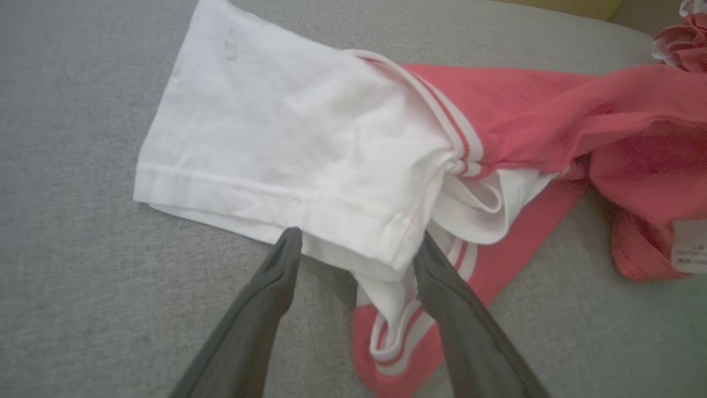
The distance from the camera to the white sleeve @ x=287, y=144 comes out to 11.7 centimetres.
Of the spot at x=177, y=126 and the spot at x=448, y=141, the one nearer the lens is the spot at x=448, y=141.
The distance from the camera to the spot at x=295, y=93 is 11.3 centimetres.
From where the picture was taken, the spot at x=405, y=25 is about 25.6 centimetres away.
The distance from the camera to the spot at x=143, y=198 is 12.3 centimetres.
